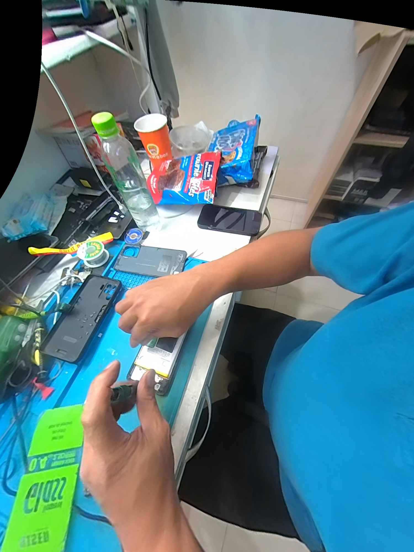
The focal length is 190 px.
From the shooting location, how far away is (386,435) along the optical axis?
0.177 metres

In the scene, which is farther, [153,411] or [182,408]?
[182,408]

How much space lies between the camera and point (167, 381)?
306 millimetres

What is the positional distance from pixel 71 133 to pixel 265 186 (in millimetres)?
533

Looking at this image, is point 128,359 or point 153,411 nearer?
point 153,411

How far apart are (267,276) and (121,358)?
0.947 ft

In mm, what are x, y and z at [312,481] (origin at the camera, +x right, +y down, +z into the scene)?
(128, 248, 231)

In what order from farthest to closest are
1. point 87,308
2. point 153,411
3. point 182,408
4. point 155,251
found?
point 155,251 → point 87,308 → point 182,408 → point 153,411

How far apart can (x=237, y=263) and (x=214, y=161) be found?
31.3cm

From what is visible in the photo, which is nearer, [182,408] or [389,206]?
[182,408]

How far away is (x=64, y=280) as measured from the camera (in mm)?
407

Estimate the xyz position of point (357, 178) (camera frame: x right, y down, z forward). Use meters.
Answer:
(0.669, -0.435, 0.851)

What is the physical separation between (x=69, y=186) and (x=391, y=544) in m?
0.810

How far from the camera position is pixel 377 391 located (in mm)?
197

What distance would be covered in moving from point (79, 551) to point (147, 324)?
0.931ft

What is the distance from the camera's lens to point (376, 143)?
28.95 inches

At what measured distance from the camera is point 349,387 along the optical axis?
226mm

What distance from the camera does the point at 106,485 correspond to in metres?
0.166

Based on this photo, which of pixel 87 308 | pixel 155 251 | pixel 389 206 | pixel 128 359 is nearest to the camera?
pixel 128 359

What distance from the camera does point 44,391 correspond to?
311 millimetres

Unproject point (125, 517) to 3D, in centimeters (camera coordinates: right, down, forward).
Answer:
(-7.4, 21.7, 17.2)

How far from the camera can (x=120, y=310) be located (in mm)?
280

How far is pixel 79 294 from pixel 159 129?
1.488 feet
